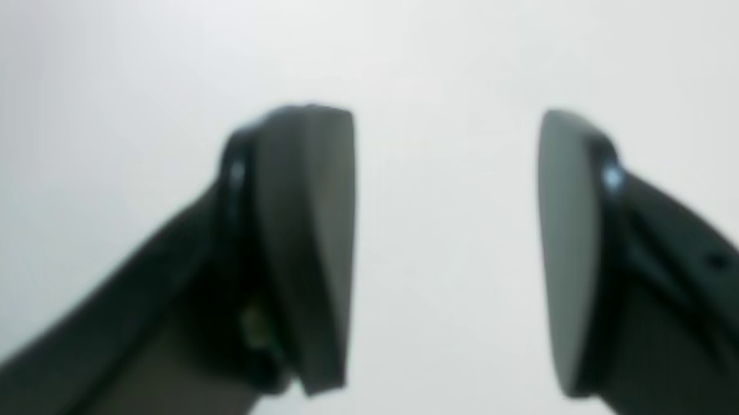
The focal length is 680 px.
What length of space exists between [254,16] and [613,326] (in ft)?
0.494

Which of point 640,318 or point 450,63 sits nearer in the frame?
point 640,318

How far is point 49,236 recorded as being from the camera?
0.600ft

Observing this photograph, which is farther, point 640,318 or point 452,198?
point 452,198

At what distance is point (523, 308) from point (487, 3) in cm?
10.2

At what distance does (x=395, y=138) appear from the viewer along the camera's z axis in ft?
0.695

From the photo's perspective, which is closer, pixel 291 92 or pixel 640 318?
pixel 640 318

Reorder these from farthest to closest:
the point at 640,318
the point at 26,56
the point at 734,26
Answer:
the point at 734,26
the point at 26,56
the point at 640,318

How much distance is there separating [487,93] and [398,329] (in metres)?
0.082

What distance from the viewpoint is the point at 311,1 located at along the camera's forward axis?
0.208 metres

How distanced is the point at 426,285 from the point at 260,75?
0.260 feet

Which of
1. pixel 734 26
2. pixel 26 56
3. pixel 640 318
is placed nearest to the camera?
pixel 640 318

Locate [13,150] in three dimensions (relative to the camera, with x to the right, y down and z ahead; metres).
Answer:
(-0.089, -0.014, 0.183)

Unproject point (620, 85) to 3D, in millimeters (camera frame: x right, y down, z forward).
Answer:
(91, -44, 237)

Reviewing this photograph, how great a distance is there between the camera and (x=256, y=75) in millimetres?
201

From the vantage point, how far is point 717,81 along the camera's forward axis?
9.89 inches

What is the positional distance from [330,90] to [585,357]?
0.443 ft

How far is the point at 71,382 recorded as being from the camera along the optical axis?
0.066m

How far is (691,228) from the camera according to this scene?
3.16 inches

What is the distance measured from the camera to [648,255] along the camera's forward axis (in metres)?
0.080

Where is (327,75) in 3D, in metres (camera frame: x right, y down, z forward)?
(-0.012, -0.040, 0.208)

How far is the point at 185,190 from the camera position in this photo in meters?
0.194
